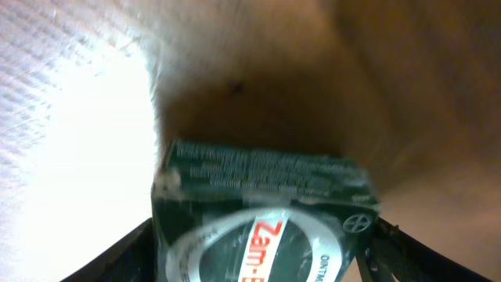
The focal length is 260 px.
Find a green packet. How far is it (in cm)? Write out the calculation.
Location: (264, 214)
Edges: (153, 211), (377, 211)
Span in pixels = 377 − 153 = 224 px
Real span ≈ 6.3 cm
Depth = focal length × real span ÷ span in pixels = 260 × 6.3 ÷ 224 = 7.3 cm
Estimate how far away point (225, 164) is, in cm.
7.1
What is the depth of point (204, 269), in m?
0.075
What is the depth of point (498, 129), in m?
0.092
